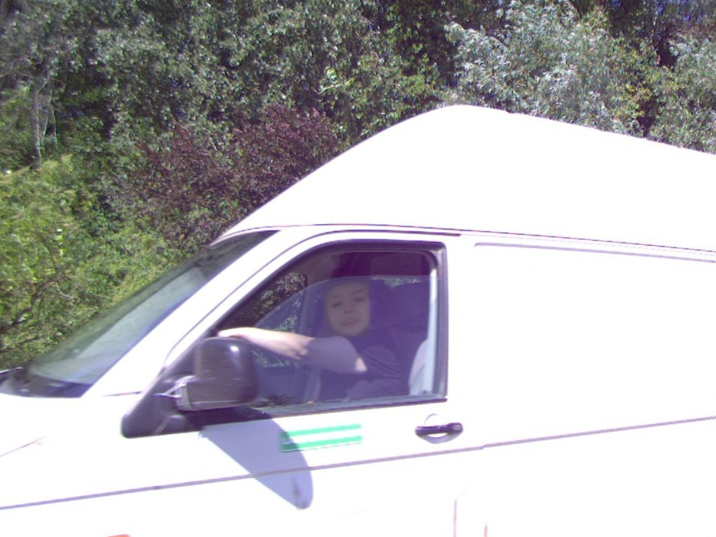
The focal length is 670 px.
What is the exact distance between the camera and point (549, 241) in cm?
273

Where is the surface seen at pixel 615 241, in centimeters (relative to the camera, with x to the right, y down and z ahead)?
(117, -12, 295)

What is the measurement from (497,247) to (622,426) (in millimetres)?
930

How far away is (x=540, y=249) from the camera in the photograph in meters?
2.77

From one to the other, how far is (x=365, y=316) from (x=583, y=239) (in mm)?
1098

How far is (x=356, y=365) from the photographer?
2.30 m

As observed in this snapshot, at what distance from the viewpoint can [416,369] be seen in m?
2.22

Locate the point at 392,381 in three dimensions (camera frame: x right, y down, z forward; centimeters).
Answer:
(12, 37, 227)

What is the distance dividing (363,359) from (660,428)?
4.81ft

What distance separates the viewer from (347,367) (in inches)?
90.6

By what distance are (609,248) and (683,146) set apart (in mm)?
888

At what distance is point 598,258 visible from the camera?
288cm

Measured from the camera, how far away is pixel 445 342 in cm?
250

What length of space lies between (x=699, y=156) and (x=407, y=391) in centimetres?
223

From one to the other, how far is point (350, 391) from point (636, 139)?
199 cm

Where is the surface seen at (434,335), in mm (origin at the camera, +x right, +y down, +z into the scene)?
(330, 277, 2857)

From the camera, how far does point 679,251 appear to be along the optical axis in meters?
3.14

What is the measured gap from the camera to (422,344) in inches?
93.5
